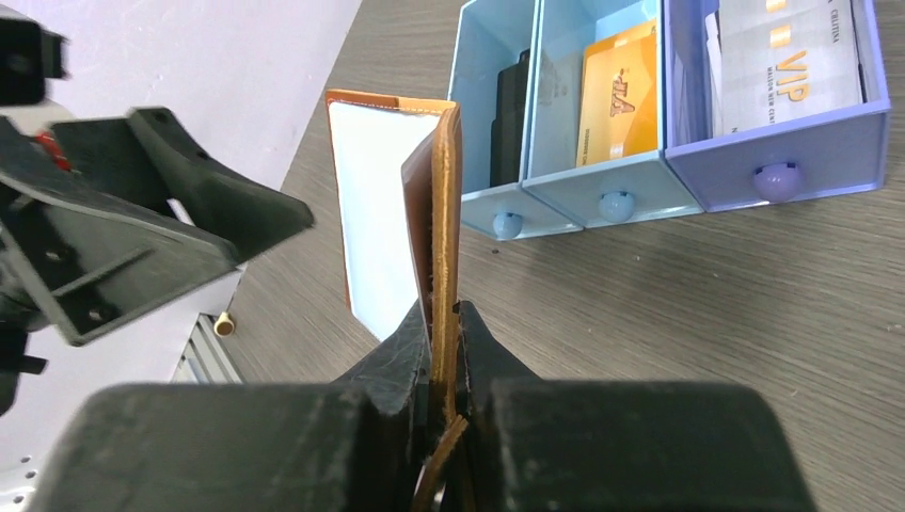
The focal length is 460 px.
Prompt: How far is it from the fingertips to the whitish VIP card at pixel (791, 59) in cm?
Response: 22.2 centimeters.

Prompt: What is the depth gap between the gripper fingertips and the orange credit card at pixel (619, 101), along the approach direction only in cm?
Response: 17.6 centimeters.

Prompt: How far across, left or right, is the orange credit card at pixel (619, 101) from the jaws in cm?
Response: Right by 10.5 centimeters.

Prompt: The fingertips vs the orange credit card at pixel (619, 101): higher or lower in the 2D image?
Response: Lower.

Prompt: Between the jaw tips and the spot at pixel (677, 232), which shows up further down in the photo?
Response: The jaw tips.

